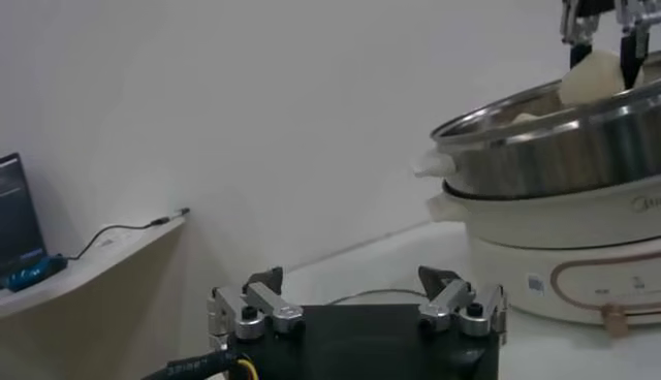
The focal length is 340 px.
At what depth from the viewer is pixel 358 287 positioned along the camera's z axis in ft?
1.95

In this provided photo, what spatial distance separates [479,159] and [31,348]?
1153mm

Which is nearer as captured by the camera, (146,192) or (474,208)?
(474,208)

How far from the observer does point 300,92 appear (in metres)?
0.72

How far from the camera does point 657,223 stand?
0.893 ft

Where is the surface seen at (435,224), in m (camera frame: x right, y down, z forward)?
(0.228, 0.063, 0.743)

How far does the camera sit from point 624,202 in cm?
27.5

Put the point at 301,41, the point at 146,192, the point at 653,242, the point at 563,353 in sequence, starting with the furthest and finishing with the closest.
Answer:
1. the point at 146,192
2. the point at 301,41
3. the point at 563,353
4. the point at 653,242

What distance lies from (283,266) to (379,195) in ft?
0.92

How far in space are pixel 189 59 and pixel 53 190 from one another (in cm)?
45.4

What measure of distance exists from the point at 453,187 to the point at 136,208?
2.339ft

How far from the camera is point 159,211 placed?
31.07 inches

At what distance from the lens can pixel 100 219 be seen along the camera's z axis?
800 millimetres

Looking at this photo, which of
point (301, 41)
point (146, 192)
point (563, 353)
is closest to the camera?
point (563, 353)

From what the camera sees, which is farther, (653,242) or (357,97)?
(357,97)

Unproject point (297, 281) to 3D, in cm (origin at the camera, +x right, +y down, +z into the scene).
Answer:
(-6.9, 18.0, 71.5)

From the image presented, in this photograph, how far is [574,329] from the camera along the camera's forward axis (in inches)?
13.02

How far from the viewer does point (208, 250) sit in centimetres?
80.5

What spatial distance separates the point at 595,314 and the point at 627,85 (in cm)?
25.6

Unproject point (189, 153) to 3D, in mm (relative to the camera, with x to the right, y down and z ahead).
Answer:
(-315, -94, 758)

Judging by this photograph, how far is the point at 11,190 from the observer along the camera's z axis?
0.76 metres

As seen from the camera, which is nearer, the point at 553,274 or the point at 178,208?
the point at 553,274

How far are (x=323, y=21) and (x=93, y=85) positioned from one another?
20.45 inches
